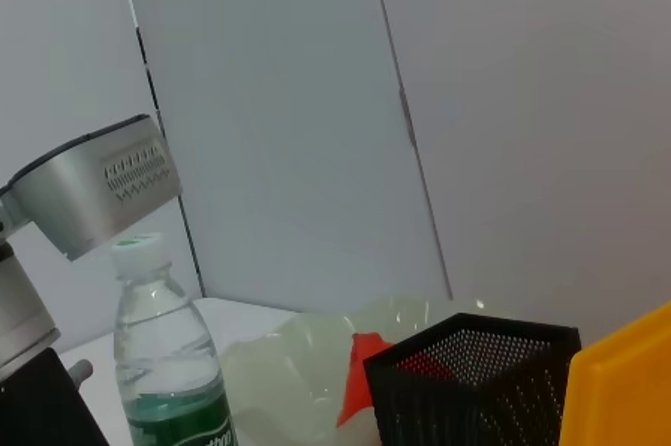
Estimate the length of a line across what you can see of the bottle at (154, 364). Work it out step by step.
Real size ≈ 5.7 cm
Edge pixels: (117, 373), (214, 350)
Size in pixels = √((214 - 117)² + (373 - 350)²) = 100 px
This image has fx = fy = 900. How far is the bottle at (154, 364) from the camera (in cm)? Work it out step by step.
Distance from the camera = focal length · real size / size in pixels = 900 · 5.7 / 100 = 51.3 cm
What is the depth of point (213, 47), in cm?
94.0
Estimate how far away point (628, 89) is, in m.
0.566
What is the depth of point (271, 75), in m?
0.867
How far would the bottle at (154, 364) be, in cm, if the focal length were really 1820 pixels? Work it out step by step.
Distance from the camera = focal length · real size / size in pixels = 1820 · 5.7 / 100 = 103.7 cm
